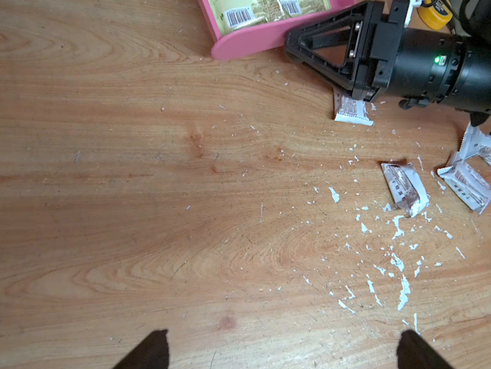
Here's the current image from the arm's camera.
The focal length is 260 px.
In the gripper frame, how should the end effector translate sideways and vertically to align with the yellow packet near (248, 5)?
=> Left: 3.2 centimeters / up: 12.6 centimeters.
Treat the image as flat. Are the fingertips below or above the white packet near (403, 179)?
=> Below.
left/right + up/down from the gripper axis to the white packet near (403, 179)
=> Right: 15.2 centimeters / down: 4.5 centimeters.
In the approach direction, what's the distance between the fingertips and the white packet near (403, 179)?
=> ~23.5 centimeters.
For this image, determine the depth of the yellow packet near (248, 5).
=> ~27.0 centimeters.
